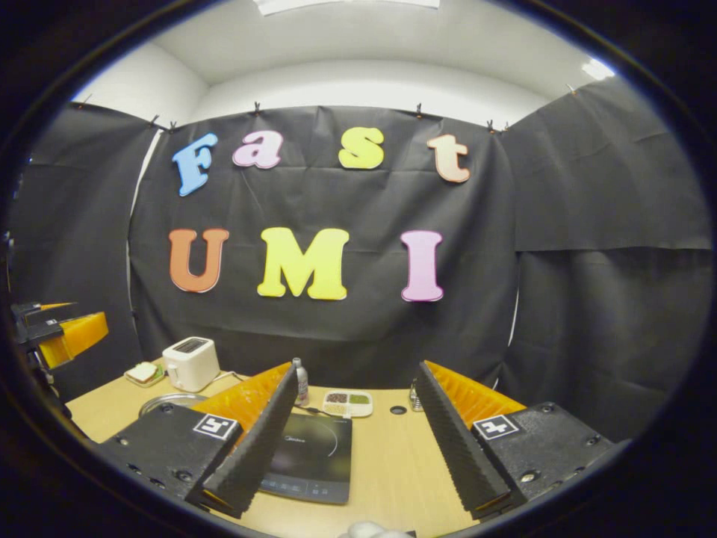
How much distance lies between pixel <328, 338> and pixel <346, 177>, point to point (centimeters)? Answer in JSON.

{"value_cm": 76.0}

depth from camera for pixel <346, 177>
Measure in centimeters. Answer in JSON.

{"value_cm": 97.1}

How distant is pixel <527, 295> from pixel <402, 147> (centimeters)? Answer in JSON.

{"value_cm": 92.4}

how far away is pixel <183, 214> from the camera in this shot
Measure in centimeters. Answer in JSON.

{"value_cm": 87.6}

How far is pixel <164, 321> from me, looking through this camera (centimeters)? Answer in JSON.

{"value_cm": 82.8}

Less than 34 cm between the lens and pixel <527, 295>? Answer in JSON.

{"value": false}

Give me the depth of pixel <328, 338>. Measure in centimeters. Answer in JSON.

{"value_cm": 89.0}

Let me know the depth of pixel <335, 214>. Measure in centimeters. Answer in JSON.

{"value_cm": 95.8}

